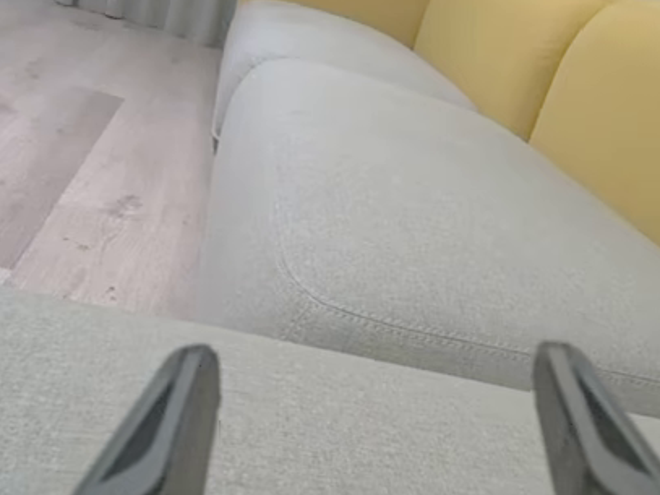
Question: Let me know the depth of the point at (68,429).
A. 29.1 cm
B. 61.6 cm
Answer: A.

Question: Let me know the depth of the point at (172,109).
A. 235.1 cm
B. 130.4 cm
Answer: A.

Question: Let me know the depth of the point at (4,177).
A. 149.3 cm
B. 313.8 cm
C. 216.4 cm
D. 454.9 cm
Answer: A.

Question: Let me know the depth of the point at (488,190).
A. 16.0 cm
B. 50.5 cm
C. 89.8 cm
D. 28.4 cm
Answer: C.

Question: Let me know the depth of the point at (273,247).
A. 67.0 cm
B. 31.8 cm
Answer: A.

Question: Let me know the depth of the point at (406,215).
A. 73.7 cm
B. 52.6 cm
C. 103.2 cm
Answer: A.

